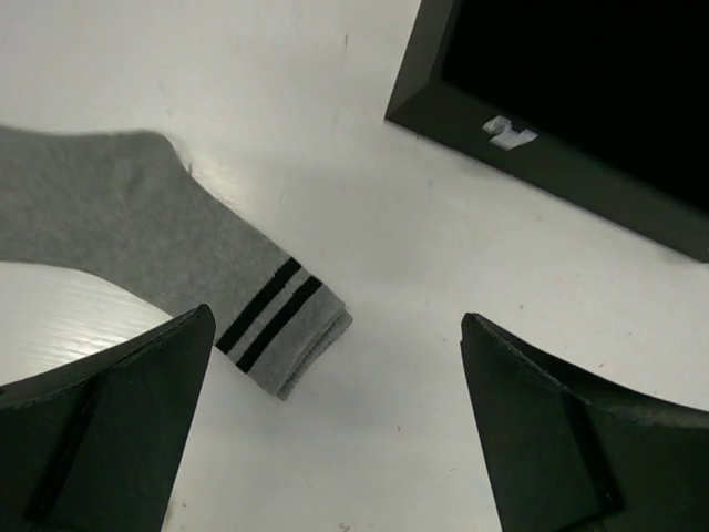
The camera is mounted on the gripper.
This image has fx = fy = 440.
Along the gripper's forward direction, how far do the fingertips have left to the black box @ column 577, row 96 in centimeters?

19.6

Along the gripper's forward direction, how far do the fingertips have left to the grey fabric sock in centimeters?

11.8

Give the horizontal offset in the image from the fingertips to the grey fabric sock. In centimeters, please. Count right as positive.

-15.0

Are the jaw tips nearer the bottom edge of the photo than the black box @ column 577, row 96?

yes

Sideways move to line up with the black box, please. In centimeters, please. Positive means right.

15.6

